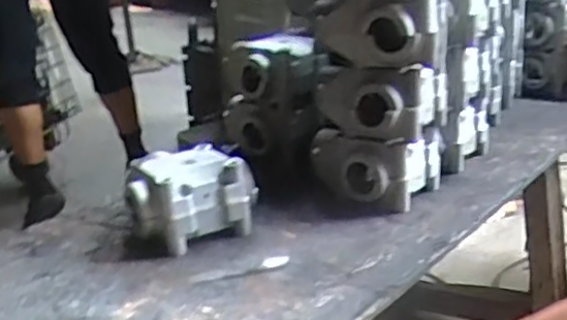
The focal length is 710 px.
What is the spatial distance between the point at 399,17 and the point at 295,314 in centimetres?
34.1

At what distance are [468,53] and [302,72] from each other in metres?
0.231

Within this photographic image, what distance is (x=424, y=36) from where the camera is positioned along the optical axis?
0.798m

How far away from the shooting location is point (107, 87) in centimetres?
193.9

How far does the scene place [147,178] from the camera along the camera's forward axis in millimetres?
766

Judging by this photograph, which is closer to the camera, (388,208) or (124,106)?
(388,208)

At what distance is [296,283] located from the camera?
0.699 metres

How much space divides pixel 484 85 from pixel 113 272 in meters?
0.604

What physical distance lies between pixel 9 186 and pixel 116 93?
442 millimetres

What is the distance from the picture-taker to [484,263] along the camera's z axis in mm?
1724

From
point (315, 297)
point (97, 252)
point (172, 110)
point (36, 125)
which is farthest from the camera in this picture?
point (172, 110)

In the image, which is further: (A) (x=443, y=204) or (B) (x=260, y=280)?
(A) (x=443, y=204)

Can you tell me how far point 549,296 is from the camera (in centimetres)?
130.2

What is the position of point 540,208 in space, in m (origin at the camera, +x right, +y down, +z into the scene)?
(0.466, 0.087, 1.259)

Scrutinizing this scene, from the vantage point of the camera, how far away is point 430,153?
90.4 centimetres

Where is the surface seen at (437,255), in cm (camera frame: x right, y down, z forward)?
(16.6, 10.3, 75.1)

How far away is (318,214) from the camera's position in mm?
872

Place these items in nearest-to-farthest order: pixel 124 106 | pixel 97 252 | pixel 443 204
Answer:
pixel 97 252
pixel 443 204
pixel 124 106

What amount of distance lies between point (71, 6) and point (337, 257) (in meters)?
1.228

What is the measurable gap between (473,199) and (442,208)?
42mm

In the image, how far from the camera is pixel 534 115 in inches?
48.29

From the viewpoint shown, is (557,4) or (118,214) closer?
(118,214)

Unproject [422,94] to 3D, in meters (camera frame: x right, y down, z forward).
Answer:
(0.166, -0.078, 0.840)
